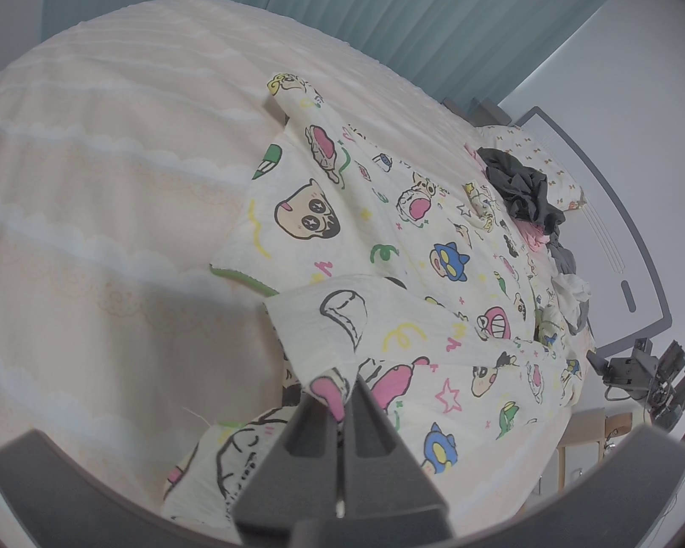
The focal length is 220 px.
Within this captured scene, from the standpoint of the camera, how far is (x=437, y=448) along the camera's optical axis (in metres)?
0.10

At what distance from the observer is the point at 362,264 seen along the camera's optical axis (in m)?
0.14

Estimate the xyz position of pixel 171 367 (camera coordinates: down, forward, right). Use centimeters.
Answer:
(4.2, 7.7, -7.4)

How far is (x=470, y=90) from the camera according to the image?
115.5cm

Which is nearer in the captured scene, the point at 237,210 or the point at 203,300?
the point at 203,300

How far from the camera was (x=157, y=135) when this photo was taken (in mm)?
109

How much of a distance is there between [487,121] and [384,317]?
1836 millimetres

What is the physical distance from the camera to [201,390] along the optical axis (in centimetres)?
8.0

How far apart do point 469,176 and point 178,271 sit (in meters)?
0.56

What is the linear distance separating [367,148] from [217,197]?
0.583 ft

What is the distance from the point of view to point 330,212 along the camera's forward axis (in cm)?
13.8

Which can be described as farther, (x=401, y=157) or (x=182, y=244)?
(x=401, y=157)

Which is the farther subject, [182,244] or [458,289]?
[458,289]

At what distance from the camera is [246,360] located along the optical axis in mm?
94

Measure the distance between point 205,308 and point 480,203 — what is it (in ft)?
1.36

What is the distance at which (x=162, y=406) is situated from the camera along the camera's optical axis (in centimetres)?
6.8

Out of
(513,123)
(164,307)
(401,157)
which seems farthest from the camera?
(513,123)

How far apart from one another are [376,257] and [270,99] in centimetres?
19.9

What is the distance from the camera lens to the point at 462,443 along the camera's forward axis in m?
0.11

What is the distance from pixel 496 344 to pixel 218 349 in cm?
18.6

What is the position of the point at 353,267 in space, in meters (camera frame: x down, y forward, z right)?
(-0.004, 0.135, 0.007)

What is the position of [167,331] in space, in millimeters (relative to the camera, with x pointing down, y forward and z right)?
(27, 82, -79)

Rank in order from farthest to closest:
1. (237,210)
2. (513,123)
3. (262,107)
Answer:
(513,123)
(262,107)
(237,210)
